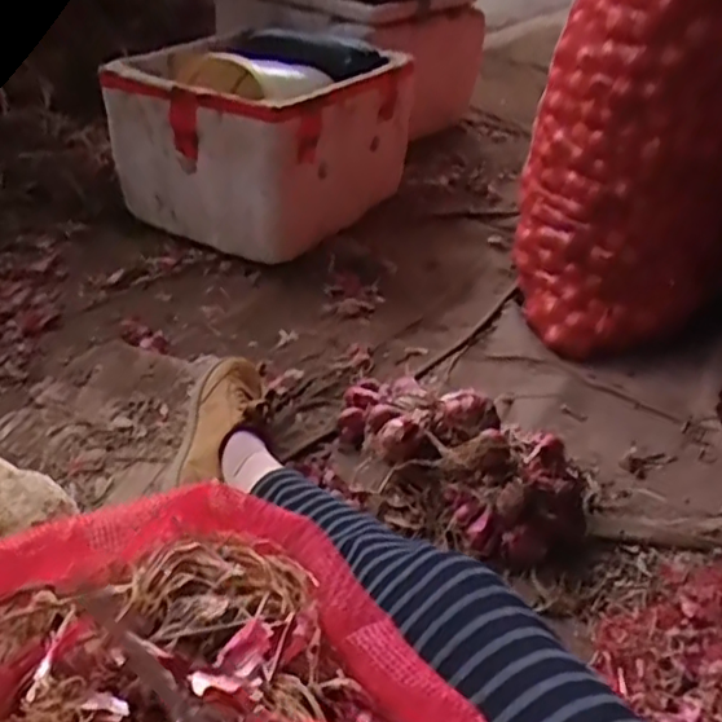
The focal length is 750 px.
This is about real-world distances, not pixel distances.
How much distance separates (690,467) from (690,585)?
26.3 centimetres

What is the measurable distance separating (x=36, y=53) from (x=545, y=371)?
1.684m

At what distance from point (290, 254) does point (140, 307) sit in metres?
0.294

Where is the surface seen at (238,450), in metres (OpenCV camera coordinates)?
(-0.143, 0.105, 0.873)

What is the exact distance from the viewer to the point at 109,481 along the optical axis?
949mm

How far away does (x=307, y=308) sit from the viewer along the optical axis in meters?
1.397

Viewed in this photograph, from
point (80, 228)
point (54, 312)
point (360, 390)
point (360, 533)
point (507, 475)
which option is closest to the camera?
point (360, 533)

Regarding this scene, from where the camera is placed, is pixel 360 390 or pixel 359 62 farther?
pixel 359 62

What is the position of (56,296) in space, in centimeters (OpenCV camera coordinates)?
(-54.5, -11.5, 133.5)

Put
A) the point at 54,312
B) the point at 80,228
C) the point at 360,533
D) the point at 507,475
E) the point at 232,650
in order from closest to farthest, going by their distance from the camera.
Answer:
1. the point at 232,650
2. the point at 360,533
3. the point at 507,475
4. the point at 54,312
5. the point at 80,228

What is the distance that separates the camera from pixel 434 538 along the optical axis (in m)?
0.921

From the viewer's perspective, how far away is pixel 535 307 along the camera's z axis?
1.429 m

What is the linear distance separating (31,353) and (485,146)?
5.312 ft

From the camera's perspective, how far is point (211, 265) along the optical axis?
4.833ft

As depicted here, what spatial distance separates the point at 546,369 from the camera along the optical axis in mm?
1274

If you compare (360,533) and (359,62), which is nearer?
(360,533)

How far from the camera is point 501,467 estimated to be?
2.941 feet

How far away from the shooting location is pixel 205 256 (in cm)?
149.9

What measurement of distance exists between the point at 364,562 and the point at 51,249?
43.07 inches

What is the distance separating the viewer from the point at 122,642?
16.61 inches

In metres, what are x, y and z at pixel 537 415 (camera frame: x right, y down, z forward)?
(0.281, 0.087, 1.187)

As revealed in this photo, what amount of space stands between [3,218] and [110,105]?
1.092 feet

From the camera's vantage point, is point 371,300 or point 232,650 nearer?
point 232,650
